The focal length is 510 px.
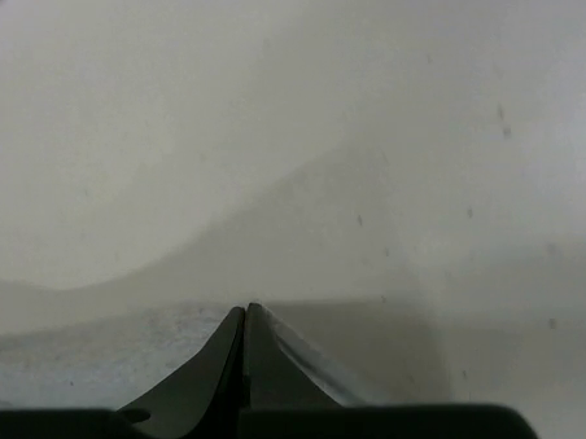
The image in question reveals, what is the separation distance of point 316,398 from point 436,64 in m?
0.19

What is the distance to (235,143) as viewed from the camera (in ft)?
0.98

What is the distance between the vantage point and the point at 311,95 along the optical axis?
268 mm

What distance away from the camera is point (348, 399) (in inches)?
10.07

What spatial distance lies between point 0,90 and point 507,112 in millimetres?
438

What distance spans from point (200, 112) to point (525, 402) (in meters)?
0.23

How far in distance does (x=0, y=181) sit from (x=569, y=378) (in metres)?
0.48

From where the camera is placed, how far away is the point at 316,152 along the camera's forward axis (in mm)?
267

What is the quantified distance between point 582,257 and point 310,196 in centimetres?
12.6

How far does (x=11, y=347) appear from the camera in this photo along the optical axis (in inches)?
18.14

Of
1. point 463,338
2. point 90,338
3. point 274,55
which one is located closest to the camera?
point 463,338

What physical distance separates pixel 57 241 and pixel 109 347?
0.344 ft

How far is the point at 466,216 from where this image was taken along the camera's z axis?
224 millimetres

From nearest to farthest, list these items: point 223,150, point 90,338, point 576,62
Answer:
point 576,62
point 223,150
point 90,338

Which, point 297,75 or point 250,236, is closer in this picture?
point 297,75

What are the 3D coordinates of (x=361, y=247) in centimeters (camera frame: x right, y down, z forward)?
(3.3, 1.4, 25.3)

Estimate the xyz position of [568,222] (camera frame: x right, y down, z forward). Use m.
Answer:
(0.106, 0.001, 0.203)

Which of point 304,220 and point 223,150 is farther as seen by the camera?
point 223,150

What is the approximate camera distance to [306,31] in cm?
26.8

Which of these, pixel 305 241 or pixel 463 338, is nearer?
pixel 463 338

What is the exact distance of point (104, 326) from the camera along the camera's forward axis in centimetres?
37.8

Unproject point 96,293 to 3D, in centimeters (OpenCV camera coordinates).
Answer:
(-15.2, 5.7, 38.2)

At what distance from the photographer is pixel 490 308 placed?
219 millimetres
